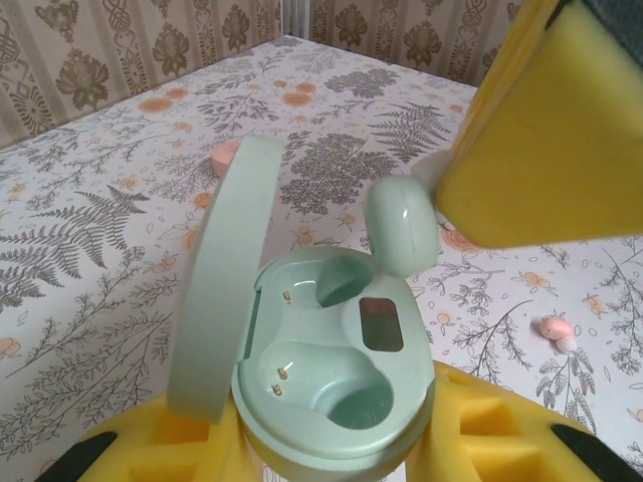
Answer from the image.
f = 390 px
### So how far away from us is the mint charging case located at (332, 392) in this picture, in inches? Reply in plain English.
The mint charging case located at (332, 392) is at a depth of 3.0 inches.

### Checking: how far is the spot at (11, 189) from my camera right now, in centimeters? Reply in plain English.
The estimated depth of the spot at (11, 189) from the camera is 36.1 centimeters.

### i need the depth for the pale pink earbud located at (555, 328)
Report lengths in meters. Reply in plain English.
Looking through the camera, the pale pink earbud located at (555, 328) is about 0.272 meters away.

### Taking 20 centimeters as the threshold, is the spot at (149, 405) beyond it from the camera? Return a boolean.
false

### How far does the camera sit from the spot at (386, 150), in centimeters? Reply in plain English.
Along the camera's viewing axis, the spot at (386, 150) is 45.2 centimeters out.

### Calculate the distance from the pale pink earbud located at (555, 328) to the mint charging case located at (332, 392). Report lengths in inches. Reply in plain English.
The vector from the pale pink earbud located at (555, 328) to the mint charging case located at (332, 392) has a length of 10.0 inches.

